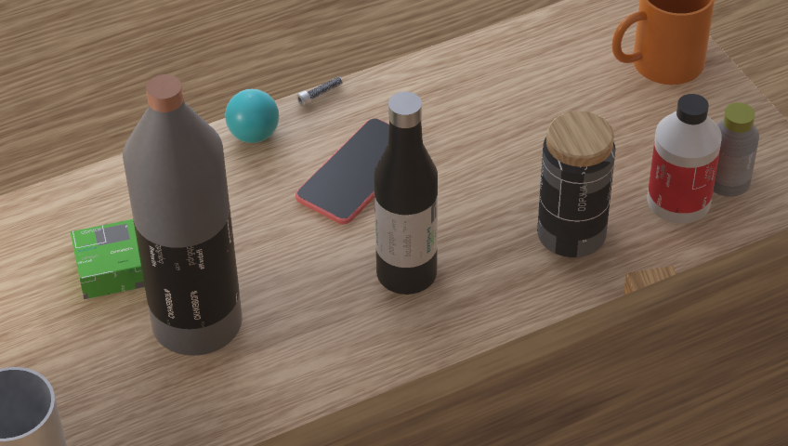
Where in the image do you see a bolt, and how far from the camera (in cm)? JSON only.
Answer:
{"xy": [318, 91], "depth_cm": 199.9}

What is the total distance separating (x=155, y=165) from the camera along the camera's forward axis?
5.229 feet

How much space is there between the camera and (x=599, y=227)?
1.822 m

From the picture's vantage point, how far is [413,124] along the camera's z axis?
167.0cm

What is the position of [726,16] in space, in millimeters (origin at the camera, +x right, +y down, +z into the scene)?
(605, -376, 3379)

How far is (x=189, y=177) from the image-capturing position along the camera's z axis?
1.599 meters

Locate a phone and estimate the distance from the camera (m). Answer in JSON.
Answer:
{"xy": [347, 175], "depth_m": 1.918}

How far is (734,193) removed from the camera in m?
1.900

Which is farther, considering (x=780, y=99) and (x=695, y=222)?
(x=780, y=99)

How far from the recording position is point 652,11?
6.411ft

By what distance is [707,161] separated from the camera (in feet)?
5.965

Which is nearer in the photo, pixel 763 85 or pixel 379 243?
pixel 379 243

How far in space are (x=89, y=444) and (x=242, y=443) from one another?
0.140 metres

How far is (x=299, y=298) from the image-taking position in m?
1.817

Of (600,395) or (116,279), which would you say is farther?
(116,279)

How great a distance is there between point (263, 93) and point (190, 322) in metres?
0.312

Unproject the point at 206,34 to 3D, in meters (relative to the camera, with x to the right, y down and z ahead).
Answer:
(-0.339, -0.341, 3.361)

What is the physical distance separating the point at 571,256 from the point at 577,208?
7.1 centimetres

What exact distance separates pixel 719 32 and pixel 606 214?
1612 mm
